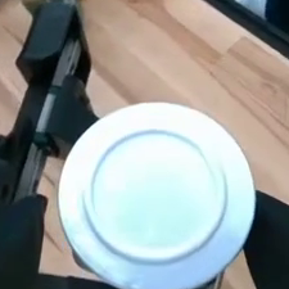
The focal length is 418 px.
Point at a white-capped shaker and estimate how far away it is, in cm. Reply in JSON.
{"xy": [157, 199], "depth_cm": 9.1}
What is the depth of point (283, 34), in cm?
41.6
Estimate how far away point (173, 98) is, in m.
0.431
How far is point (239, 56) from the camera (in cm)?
42.3
